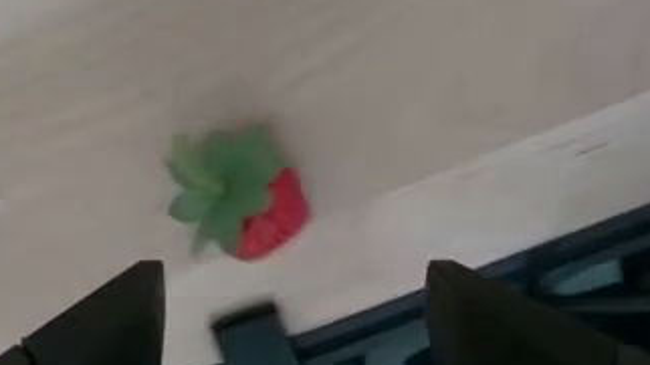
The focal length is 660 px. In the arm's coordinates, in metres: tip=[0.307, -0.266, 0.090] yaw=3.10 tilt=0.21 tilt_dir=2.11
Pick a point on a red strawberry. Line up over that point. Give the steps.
Red strawberry: pixel (269, 226)
Spot straight below the gripper: (238, 85)
Gap right in the image ≈ 0.005 m
Gap up in the image ≈ -0.028 m
Image right, in the arm's axes = (cos(yaw), sin(yaw)) = (cos(3.10), sin(3.10)) = (-0.999, 0.042)
Image up, in the arm's axes = (-sin(yaw), cos(yaw)) = (-0.042, -0.999)
Move = gap right × image right + gap up × image up = 0.005 × (-0.999, 0.042) + (-0.028) × (-0.042, -0.999) = (-0.004, 0.028) m
New position = tip + move = (0.307, -0.266) + (-0.004, 0.028) = (0.303, -0.238) m
Length of the move = √((-0.004)² + 0.028²) = 0.028 m
Lined up before moving (within 0.02 m)? 0.028 ≥ 0.02, so no
